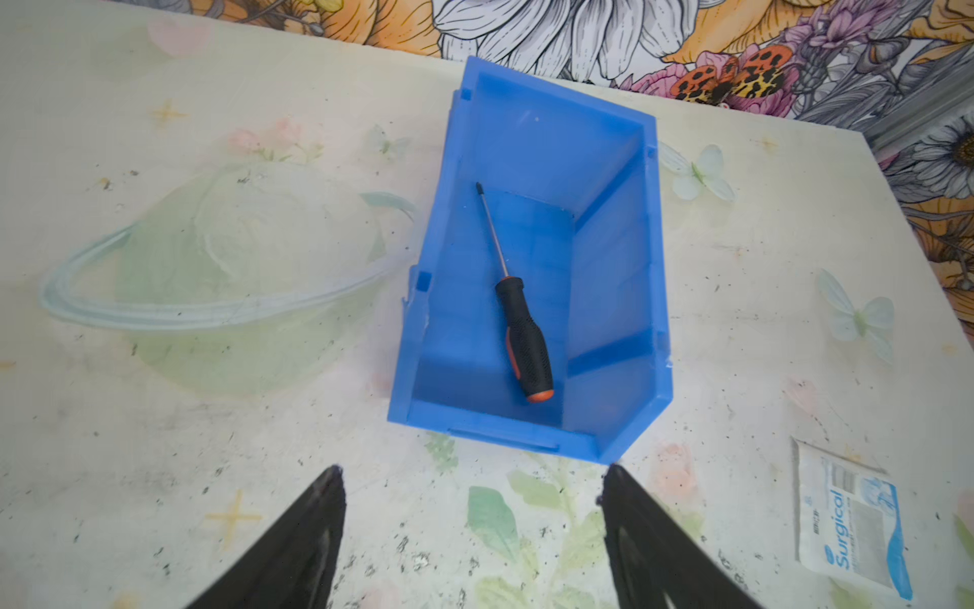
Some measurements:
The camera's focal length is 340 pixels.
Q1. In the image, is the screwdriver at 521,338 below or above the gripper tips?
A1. above

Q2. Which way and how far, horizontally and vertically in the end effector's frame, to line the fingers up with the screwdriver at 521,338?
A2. 3.8cm to the right and 6.3cm down

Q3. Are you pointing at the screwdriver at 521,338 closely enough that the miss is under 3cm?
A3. no

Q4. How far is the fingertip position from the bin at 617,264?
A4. 20.8cm

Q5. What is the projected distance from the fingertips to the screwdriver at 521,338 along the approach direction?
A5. 16.8cm

